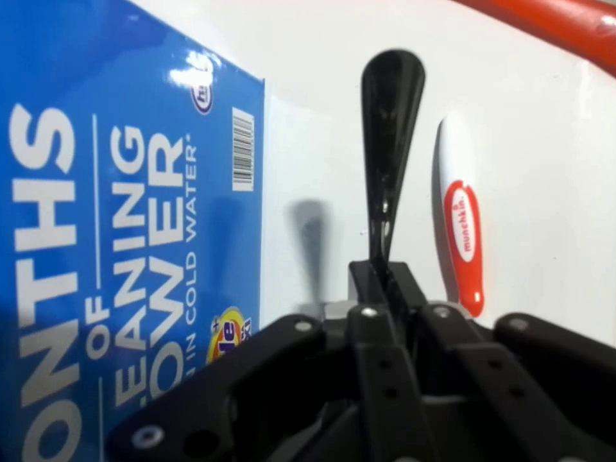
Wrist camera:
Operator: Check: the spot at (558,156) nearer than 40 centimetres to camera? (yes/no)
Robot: yes
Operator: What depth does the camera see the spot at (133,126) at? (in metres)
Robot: ~0.155 metres
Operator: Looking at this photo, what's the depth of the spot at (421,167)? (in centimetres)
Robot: ~24.8 centimetres
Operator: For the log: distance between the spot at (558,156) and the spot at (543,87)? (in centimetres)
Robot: ~3.4 centimetres
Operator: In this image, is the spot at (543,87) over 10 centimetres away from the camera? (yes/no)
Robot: yes
